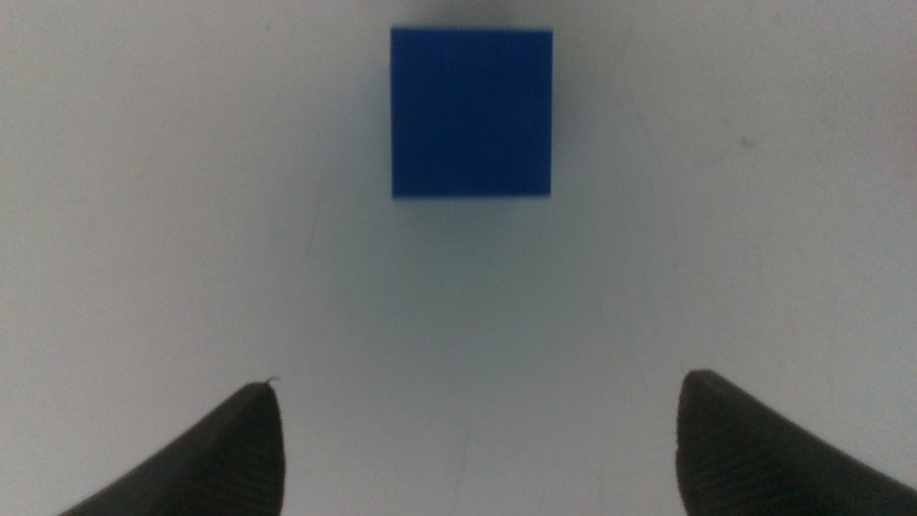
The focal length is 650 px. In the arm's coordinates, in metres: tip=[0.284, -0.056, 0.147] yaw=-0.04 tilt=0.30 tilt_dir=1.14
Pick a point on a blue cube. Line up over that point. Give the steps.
Blue cube: at (472, 112)
Where the gripper would land: (432, 299)
Error right in the picture ≈ 0.012 m
Error up in the picture ≈ 0.066 m
Picture right, in the arm's axes = (cos(yaw), sin(yaw)) = (cos(-0.04), sin(-0.04)) = (0.999, -0.040)
Picture up, in the arm's axes = (-sin(yaw), cos(yaw)) = (0.040, 0.999)
Move = error right × picture right + error up × picture up = 0.012 × (0.999, -0.040) + 0.066 × (0.040, 0.999) = (0.015, 0.065) m
Target = tip + move = (0.284, -0.056) + (0.015, 0.065) = (0.299, 0.009) m
Length of the move = √(0.015² + 0.065²) = 0.067 m
Already lined up (within 0.02 m)? 0.067 ≥ 0.02, so no
